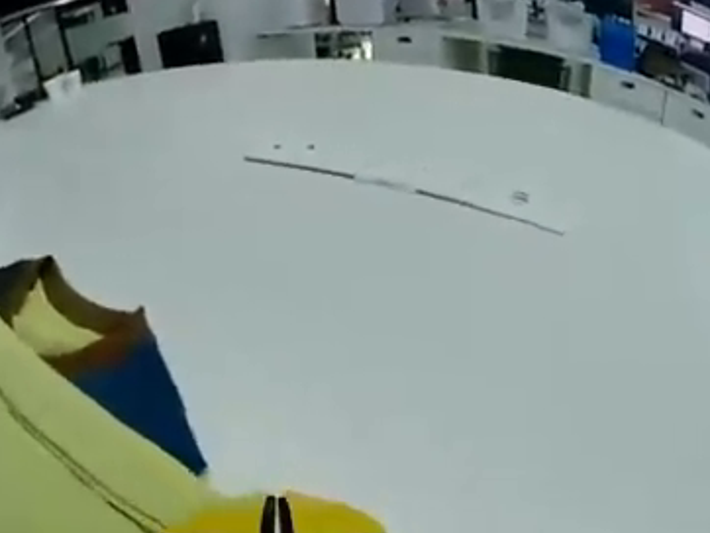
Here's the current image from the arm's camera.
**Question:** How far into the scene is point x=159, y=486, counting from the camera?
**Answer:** 0.116 meters.

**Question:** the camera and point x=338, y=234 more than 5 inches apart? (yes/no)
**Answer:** Yes.

